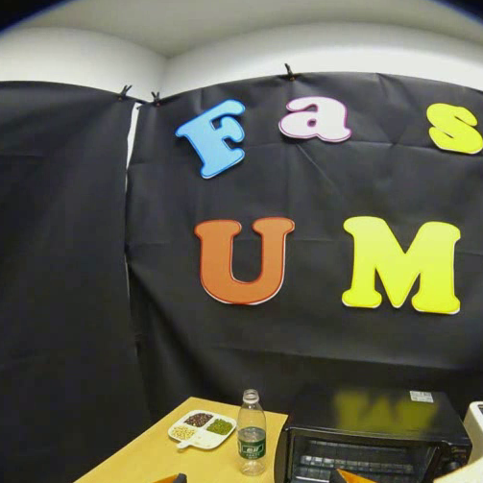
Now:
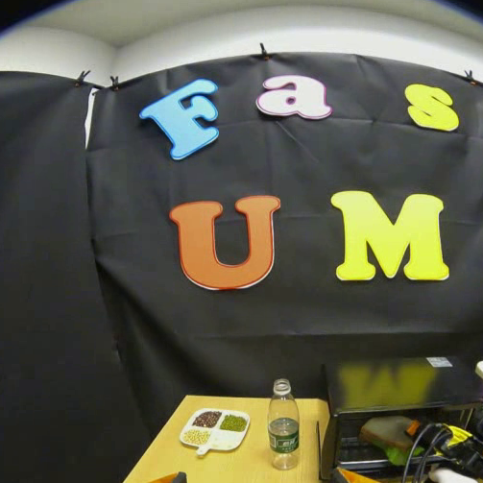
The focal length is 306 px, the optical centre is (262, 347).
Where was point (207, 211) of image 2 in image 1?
[228, 229]
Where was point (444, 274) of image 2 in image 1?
[454, 307]
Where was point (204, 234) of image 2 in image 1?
[222, 251]
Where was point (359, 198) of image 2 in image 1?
[372, 224]
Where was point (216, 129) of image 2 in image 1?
[242, 150]
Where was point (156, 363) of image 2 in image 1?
[171, 364]
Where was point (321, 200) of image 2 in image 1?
[334, 224]
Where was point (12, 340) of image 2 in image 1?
[42, 326]
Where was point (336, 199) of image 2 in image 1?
[349, 224]
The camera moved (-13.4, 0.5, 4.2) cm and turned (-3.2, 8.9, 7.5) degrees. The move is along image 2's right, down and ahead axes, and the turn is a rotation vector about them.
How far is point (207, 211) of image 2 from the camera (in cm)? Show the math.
Match in image 1: (228, 229)
Lens distortion: too large to triangulate
Estimated depth ≈ 77.2 cm
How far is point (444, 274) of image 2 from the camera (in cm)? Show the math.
Match in image 1: (454, 307)
Lens distortion: too large to triangulate
Estimated depth ≈ 77.8 cm
